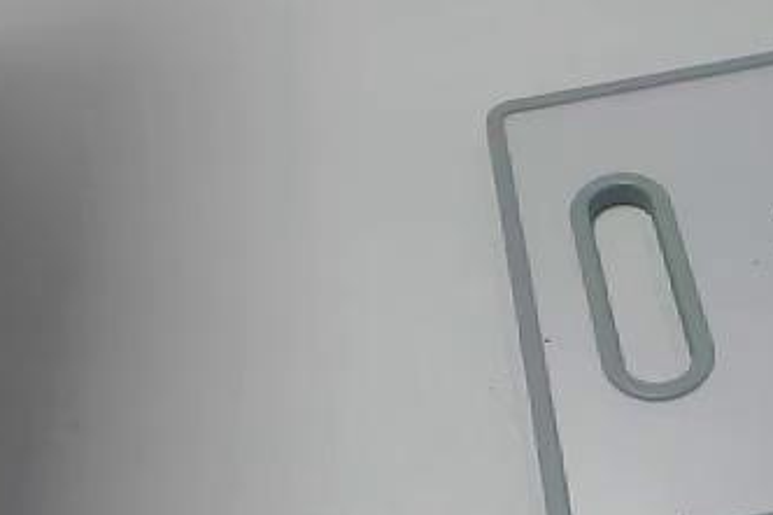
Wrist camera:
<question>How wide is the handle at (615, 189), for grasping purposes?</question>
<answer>4.0 centimeters.</answer>
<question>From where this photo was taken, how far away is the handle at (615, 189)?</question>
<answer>45.7 centimeters.</answer>
